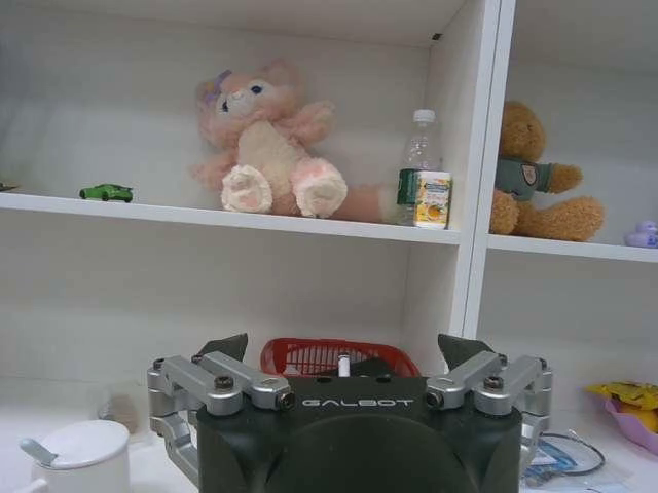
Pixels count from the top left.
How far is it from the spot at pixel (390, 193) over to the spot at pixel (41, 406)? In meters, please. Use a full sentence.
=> The spot at pixel (390, 193) and the spot at pixel (41, 406) sit about 0.673 m from each other.
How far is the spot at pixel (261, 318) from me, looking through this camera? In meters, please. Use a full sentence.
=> Along the camera's viewing axis, the spot at pixel (261, 318) is 0.754 m out.
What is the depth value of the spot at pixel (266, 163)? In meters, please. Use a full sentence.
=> The spot at pixel (266, 163) lies at roughly 0.609 m from the camera.
